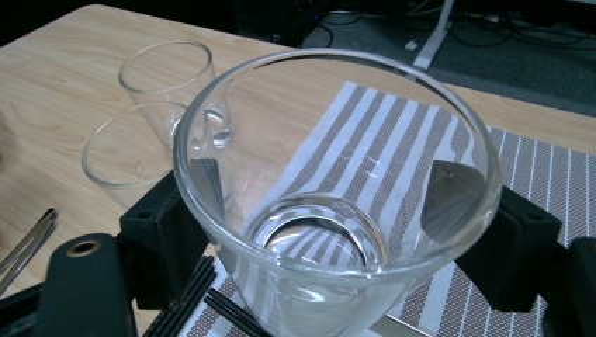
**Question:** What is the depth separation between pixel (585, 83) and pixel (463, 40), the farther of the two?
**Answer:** How much farther pixel (463, 40) is than pixel (585, 83) from the camera: 0.28 m.

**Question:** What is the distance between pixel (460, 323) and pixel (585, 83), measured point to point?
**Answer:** The real-world distance between pixel (460, 323) and pixel (585, 83) is approximately 1.60 m.

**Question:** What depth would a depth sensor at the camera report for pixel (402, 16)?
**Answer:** The z-distance from the camera to pixel (402, 16) is 1.43 m.

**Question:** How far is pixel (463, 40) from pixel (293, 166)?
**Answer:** The distance of pixel (463, 40) from pixel (293, 166) is about 1.77 m.

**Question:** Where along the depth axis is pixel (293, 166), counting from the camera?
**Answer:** The depth at pixel (293, 166) is 0.12 m.

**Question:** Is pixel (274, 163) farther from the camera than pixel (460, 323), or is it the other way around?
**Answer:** Checking pixel (274, 163) against pixel (460, 323), the farther from the camera turns out to be pixel (460, 323).

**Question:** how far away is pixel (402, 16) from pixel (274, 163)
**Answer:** The distance of pixel (274, 163) from pixel (402, 16) is about 1.58 m.

